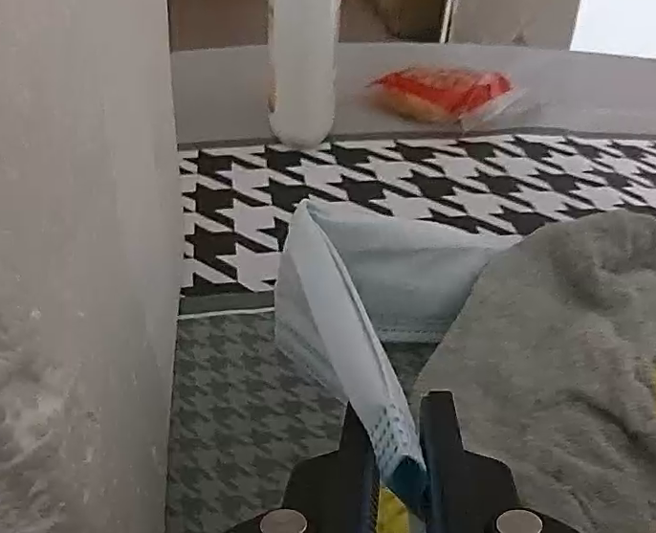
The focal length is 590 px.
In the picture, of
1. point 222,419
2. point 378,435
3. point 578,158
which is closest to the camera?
point 378,435

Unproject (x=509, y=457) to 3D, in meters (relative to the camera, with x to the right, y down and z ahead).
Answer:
(0.044, 0.048, 0.136)

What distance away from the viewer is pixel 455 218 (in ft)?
0.879

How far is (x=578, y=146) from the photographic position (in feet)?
1.086

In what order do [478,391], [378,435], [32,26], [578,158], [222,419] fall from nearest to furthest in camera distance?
[32,26]
[378,435]
[478,391]
[222,419]
[578,158]

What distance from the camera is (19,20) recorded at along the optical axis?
0.066 m

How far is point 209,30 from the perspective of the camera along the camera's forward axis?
2752 mm

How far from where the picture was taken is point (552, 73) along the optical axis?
1.392 ft

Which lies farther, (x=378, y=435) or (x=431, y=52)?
(x=431, y=52)

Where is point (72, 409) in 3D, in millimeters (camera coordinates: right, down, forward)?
(-42, 23, 88)

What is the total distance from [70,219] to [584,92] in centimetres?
40.8

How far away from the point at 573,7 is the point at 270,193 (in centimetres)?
124.7

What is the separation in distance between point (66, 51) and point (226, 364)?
13.1 centimetres

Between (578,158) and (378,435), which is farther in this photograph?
(578,158)

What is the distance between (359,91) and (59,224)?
31.2cm

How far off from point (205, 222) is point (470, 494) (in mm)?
200

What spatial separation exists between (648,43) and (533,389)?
1.459 meters

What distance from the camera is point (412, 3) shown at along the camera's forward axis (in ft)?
8.494

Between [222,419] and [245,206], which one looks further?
[245,206]

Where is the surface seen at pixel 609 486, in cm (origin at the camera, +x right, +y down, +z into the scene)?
(6.5, 5.2, 12.0)

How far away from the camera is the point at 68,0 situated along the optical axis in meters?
0.085

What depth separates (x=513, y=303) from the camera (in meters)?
0.186

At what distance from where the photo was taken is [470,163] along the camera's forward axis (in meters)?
0.308
